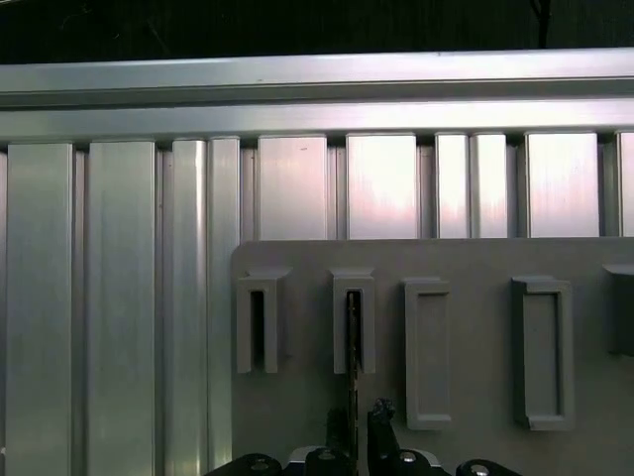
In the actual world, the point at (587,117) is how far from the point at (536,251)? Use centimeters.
6.5
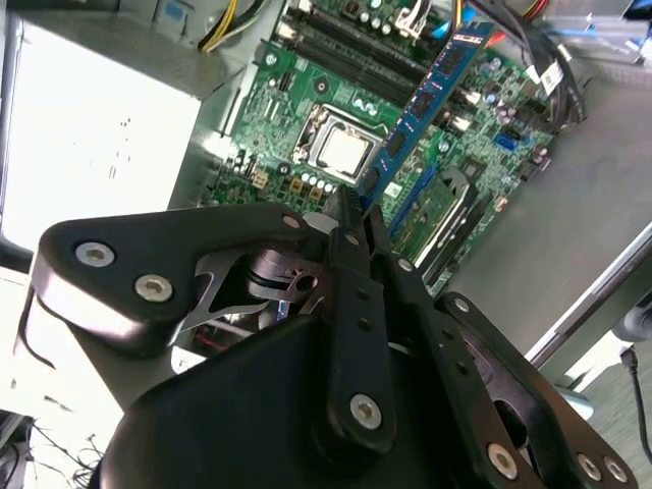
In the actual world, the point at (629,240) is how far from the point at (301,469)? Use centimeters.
26.8
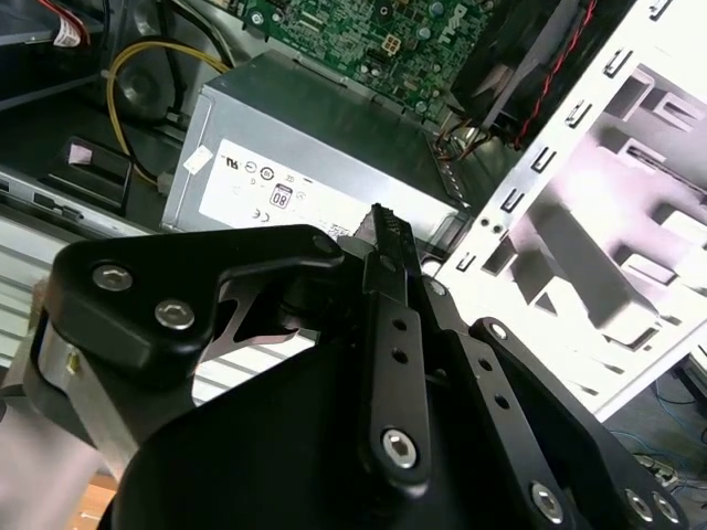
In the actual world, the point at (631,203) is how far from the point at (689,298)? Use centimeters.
14.1
